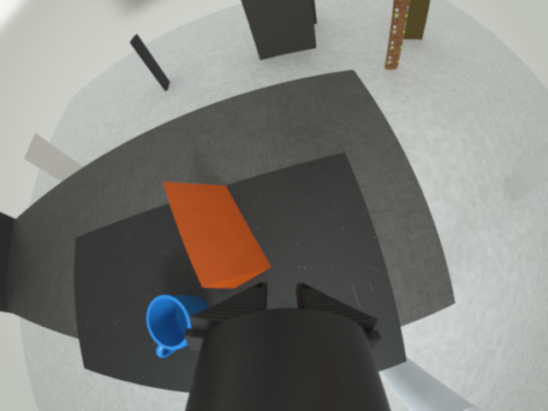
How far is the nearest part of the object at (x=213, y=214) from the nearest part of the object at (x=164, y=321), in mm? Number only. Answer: 49
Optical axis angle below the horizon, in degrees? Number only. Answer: 66
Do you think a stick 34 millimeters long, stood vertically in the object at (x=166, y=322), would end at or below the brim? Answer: Yes
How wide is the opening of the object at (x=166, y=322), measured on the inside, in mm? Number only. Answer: 66
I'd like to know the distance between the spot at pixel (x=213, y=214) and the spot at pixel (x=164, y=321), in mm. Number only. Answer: 180
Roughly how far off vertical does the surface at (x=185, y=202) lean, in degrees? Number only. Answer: 34
